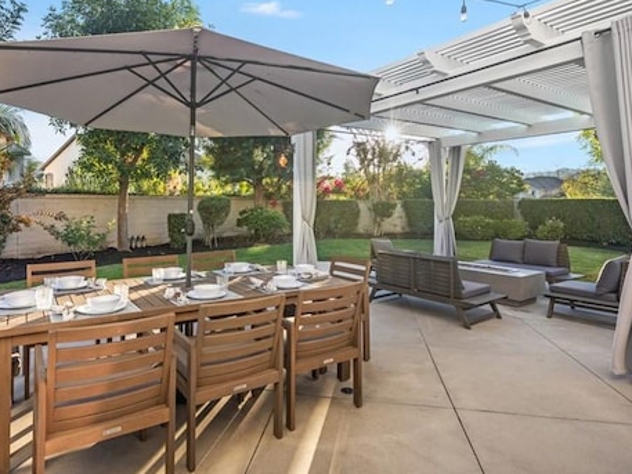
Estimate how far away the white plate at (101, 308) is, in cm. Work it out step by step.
Edges: (74, 311), (126, 307)
Real size: about 31.1 cm
Size in the image = sqrt((126 - 74)^2 + (311 - 307)^2) = 52 px
Focal length: about 400 px
Depth = focal length * real size / size in the image = 400 * 31.1 / 52 = 239.2 cm
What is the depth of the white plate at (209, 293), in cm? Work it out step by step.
Edges: (187, 293), (227, 291)
Real size: about 28.1 cm
Size in the image = sqrt((227 - 187)^2 + (293 - 291)^2) = 40 px
Depth = focal length * real size / size in the image = 400 * 28.1 / 40 = 281.0 cm
